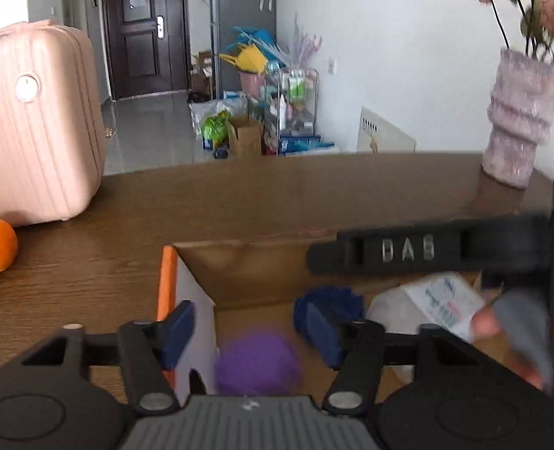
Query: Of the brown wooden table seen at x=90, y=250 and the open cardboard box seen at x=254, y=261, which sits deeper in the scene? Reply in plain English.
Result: the brown wooden table
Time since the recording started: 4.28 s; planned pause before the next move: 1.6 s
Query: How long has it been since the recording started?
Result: It has been 4.28 s since the recording started.
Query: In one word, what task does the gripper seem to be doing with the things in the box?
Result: Picking
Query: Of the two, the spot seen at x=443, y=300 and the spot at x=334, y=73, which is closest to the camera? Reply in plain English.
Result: The spot seen at x=443, y=300.
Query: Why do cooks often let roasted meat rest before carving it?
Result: To help it keep its juices
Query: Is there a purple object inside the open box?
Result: Yes, there is a rounded purple object in the box.
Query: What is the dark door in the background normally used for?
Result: Entering or leaving a room
